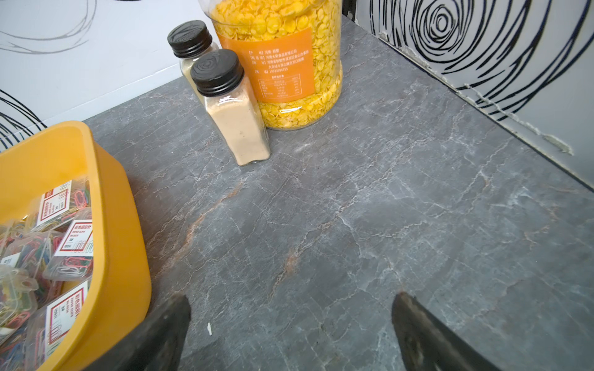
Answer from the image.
Looking at this photo, what's the depth of pixel 281,167?
About 24.2 cm.
Which is the more distant of pixel 513,232 and pixel 346,84?
Pixel 346,84.
Report the depth value at pixel 197,312.
About 18.3 cm.
How far into the scene is pixel 404,17, counting from the camera?
About 34.1 cm.
Is pixel 319,330 more than 30 cm from where the picture was taken?
No.
Distance between pixel 513,232 and pixel 346,84 please
About 23.0 cm.
Work out how far pixel 409,113 is from the camera's viewpoint.
About 24.7 cm.
